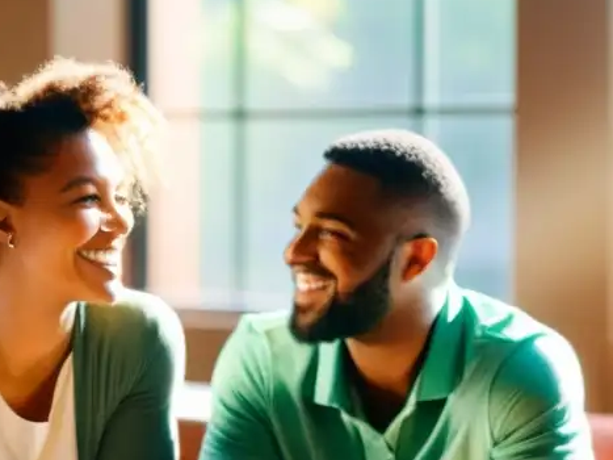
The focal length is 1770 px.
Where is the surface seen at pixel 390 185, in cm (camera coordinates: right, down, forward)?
(13, -7, 269)

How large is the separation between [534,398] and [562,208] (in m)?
1.30

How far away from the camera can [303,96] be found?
4.41 metres

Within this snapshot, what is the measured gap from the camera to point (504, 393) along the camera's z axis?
2551 mm

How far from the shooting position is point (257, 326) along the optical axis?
9.14 ft

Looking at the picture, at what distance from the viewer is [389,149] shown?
8.85ft

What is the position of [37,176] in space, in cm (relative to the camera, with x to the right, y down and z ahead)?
(-40, -8, 261)

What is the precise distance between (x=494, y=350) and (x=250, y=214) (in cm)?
194

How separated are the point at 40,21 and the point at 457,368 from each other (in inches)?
81.7

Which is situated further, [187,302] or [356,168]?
[187,302]

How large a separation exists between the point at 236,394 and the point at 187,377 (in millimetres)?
1635

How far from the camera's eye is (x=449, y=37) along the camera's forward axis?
13.8 ft

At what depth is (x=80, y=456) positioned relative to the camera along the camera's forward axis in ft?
8.50

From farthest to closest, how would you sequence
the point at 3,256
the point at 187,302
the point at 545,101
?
the point at 187,302
the point at 545,101
the point at 3,256

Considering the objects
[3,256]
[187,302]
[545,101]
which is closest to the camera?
[3,256]

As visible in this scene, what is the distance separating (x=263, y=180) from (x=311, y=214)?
5.85 ft

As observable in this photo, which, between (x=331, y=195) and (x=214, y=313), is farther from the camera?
(x=214, y=313)

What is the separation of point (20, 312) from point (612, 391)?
160 centimetres

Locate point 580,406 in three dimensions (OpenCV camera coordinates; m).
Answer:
(0.40, 0.26, 2.60)

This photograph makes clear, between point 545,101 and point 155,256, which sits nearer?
point 545,101

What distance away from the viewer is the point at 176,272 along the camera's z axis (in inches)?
180

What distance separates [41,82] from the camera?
269cm

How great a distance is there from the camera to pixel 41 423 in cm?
256
